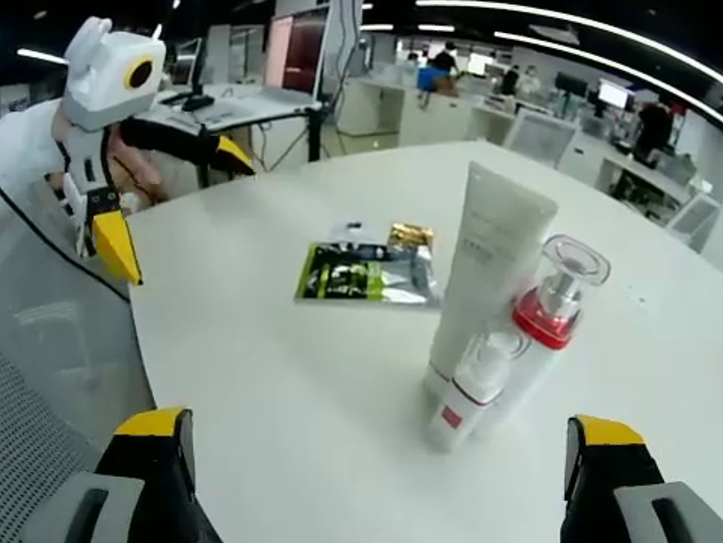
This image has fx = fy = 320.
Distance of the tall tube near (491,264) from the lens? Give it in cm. 17.1
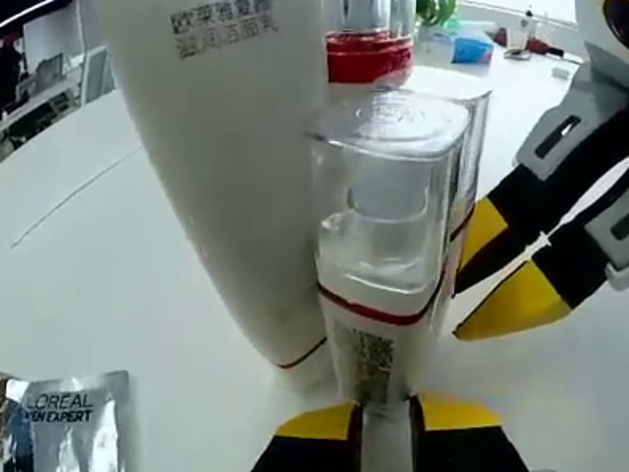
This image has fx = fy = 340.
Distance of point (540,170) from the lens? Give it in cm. 11.1
